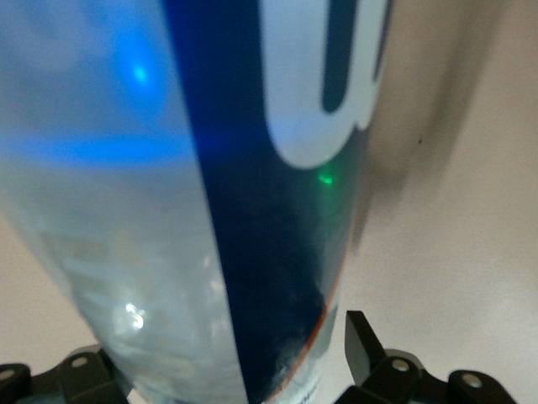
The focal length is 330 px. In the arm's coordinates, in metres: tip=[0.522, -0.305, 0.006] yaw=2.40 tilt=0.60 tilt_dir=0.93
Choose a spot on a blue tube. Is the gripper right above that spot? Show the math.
Blue tube: pixel (211, 194)
Going straight down, the gripper lands at: (251, 328)
Error right in the picture: about -0.008 m
Error up in the picture: about 0.085 m
Picture right, in the arm's axes = (cos(yaw), sin(yaw)) = (cos(2.40), sin(2.40)) = (-0.737, 0.675)
Picture up, in the arm's axes = (-sin(yaw), cos(yaw)) = (-0.675, -0.737)
Move = error right * picture right + error up * picture up = -0.008 * (-0.737, 0.675) + 0.085 * (-0.675, -0.737) = (-0.051, -0.068) m
Target = tip + move = (0.522, -0.305) + (-0.051, -0.068) = (0.471, -0.373) m
Length of the move = sqrt((-0.051)^2 + (-0.068)^2) = 0.085 m
Lined up (within 0.02 m)? 0.085 >= 0.02, so no
